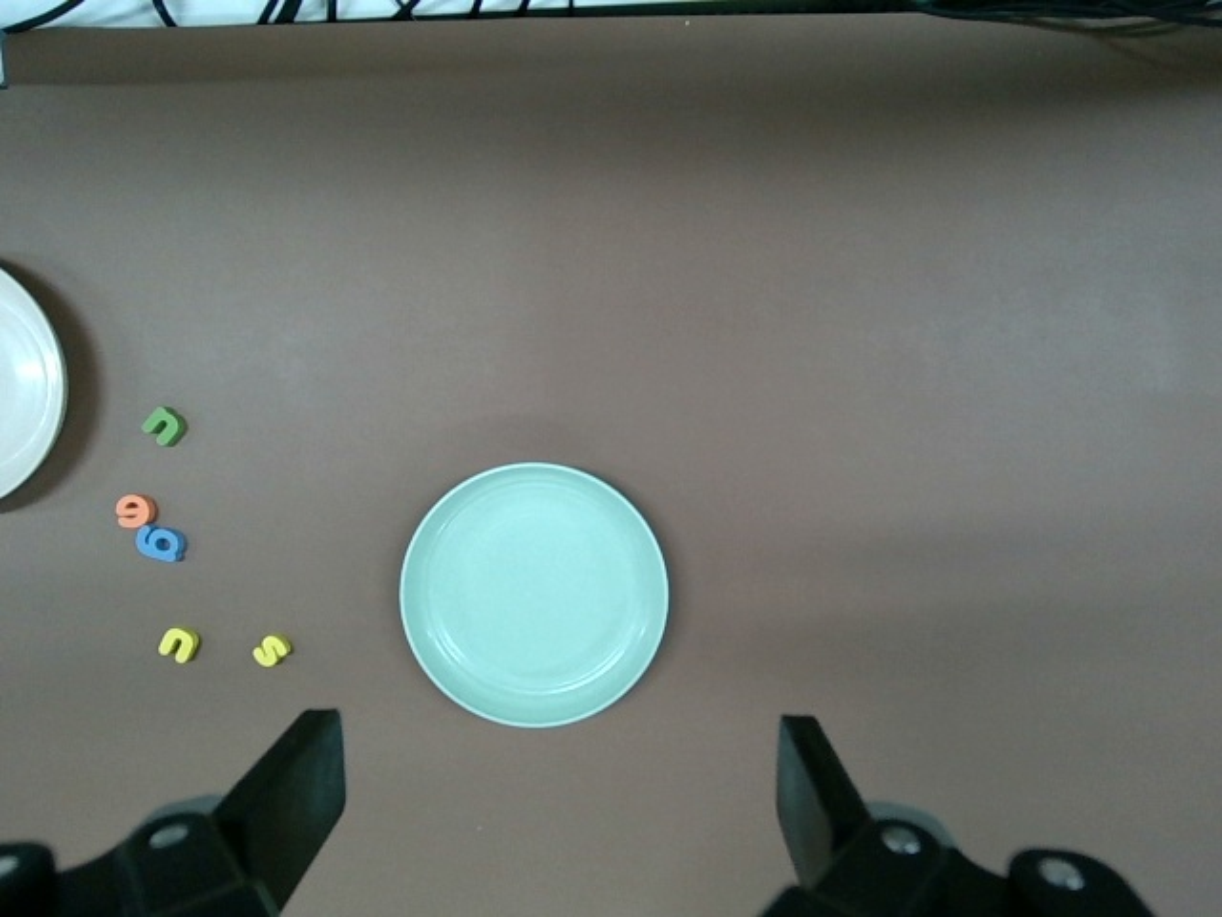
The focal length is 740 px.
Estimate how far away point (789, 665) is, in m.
0.575
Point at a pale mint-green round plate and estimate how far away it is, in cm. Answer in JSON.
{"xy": [531, 587], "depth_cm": 56.7}
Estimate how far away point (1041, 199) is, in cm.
55.6
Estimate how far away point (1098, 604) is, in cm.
57.4
